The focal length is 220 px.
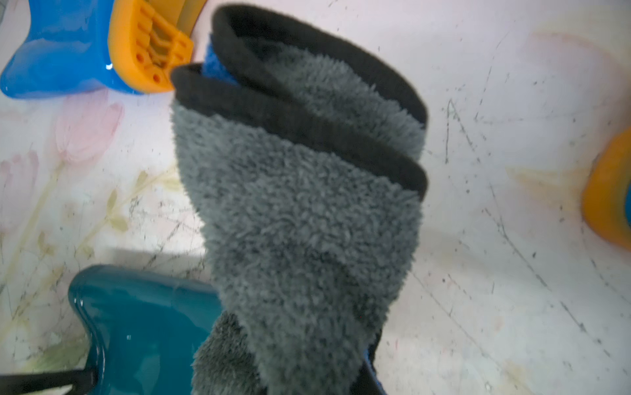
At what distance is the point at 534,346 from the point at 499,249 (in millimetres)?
63

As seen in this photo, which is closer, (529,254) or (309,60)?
(309,60)

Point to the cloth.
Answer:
(301, 222)

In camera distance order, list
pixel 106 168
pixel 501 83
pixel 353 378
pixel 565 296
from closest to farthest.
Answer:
1. pixel 353 378
2. pixel 565 296
3. pixel 501 83
4. pixel 106 168

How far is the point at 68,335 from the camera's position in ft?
0.81

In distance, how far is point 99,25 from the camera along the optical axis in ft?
0.70

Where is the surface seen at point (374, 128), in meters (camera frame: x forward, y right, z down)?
(0.066, 0.019, -0.018)

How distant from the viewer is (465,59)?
187 mm

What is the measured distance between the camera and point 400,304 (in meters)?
0.17

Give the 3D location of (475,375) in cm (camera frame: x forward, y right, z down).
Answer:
(15.9, 11.8, 12.2)

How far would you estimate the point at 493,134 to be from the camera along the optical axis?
17.5 cm

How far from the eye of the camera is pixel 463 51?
0.19 metres

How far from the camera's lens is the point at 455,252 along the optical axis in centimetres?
17.2

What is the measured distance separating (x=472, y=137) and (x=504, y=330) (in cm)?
13.6

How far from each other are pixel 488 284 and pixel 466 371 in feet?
0.20

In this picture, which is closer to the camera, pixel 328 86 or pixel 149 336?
pixel 328 86

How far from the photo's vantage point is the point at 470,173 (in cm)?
17.6

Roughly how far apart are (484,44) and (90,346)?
44.4 centimetres
